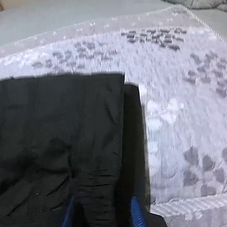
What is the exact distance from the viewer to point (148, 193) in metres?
0.190

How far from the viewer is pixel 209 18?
583mm

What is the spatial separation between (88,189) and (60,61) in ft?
1.145

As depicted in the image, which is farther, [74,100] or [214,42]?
[214,42]

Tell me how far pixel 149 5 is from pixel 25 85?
755 millimetres

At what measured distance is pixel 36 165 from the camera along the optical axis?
0.139 m

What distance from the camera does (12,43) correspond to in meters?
0.616

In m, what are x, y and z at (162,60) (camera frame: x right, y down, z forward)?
(0.100, -0.112, 0.363)

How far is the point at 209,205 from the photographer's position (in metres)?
0.171

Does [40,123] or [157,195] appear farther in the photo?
[157,195]

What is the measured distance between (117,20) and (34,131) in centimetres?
56.4

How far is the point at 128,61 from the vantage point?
36.8cm

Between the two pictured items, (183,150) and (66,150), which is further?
(183,150)

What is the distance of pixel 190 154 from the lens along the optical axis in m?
0.212

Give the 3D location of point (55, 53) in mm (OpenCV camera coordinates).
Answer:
(-149, -163, 452)

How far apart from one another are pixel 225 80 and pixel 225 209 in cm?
23.8

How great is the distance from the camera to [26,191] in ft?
0.438
